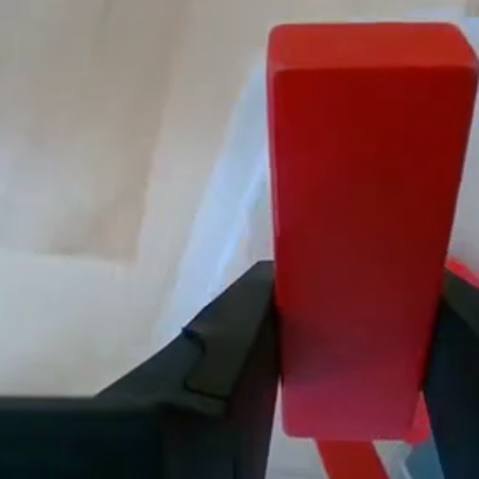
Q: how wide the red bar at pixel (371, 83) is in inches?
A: 1.0 inches
